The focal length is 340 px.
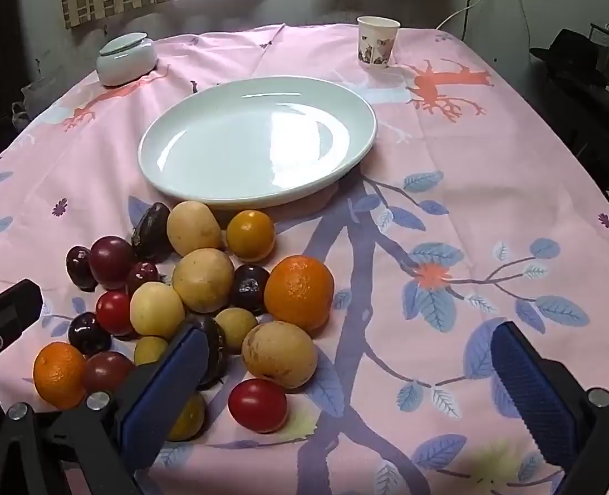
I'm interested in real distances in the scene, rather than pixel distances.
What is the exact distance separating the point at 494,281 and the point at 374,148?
0.19 metres

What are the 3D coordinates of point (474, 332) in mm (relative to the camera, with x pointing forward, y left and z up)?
(198, -109, -57)

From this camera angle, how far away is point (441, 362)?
0.19 meters

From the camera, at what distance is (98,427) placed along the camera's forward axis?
0.189 ft

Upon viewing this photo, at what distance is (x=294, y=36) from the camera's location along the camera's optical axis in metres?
0.64

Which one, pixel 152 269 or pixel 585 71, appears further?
pixel 585 71

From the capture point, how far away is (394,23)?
1.557 feet

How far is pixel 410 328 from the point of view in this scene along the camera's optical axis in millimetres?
211

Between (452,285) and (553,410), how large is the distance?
17.3 cm

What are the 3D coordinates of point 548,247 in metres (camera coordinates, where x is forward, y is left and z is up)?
(0.234, -0.202, -0.003)

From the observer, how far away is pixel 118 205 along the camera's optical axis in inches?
12.28

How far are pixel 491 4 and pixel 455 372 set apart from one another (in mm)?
1345

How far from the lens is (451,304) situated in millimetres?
217

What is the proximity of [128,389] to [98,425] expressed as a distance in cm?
1.4

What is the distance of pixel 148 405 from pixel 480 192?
30.6 centimetres

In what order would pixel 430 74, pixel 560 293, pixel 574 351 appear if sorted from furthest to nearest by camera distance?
pixel 430 74 → pixel 560 293 → pixel 574 351

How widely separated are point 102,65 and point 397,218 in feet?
2.13

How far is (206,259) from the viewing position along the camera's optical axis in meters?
0.22

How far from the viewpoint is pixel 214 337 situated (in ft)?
0.61

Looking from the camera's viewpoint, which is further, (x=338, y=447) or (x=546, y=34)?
(x=546, y=34)

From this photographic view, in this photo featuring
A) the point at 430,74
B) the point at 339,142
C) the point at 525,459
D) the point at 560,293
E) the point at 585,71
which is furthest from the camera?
the point at 585,71

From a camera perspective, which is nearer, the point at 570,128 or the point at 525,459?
the point at 525,459

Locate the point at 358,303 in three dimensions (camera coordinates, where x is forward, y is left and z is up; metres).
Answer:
(0.229, -0.036, -0.038)
